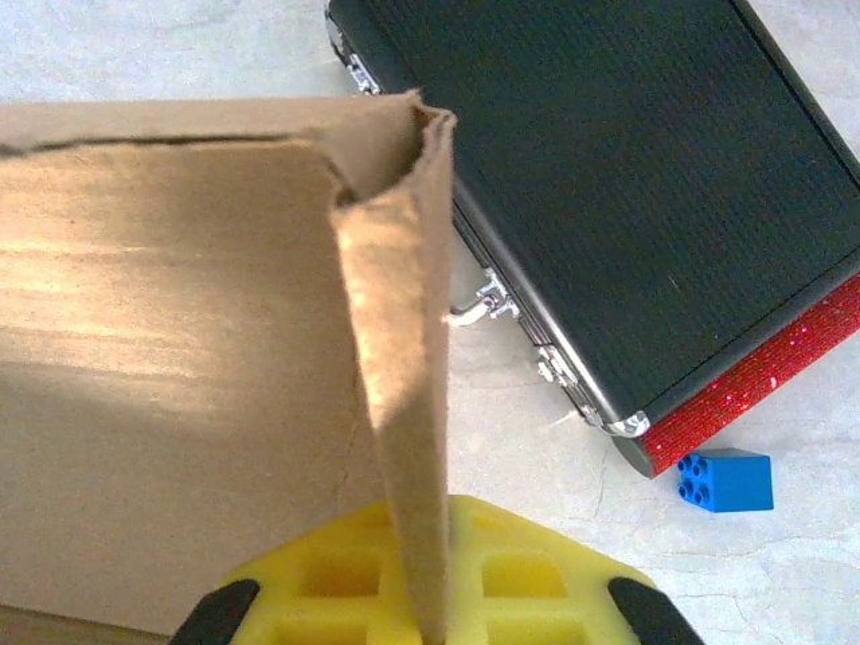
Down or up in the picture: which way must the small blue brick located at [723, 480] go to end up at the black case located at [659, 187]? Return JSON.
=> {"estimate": "up"}
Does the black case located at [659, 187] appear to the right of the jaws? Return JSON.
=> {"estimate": true}
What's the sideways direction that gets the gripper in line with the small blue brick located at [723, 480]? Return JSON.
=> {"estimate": "right"}
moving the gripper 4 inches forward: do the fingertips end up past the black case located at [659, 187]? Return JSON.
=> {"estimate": false}
